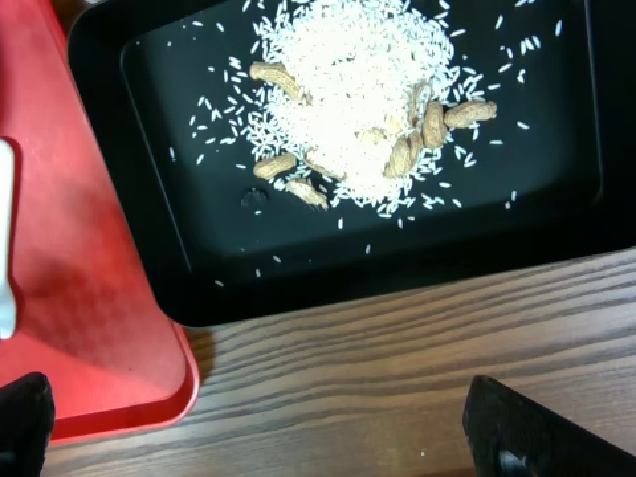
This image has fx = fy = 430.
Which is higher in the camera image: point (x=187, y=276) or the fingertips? point (x=187, y=276)
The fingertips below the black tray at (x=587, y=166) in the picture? yes
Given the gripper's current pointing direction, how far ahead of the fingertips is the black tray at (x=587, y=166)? about 15.5 cm
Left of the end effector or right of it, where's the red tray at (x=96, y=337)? left
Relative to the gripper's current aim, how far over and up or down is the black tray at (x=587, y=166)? 17.7 cm to the right, then 1.1 cm up
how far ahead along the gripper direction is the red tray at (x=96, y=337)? about 19.0 cm
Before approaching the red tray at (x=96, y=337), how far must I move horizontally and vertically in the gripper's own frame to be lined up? 12.4 cm to the left, then 13.2 cm down
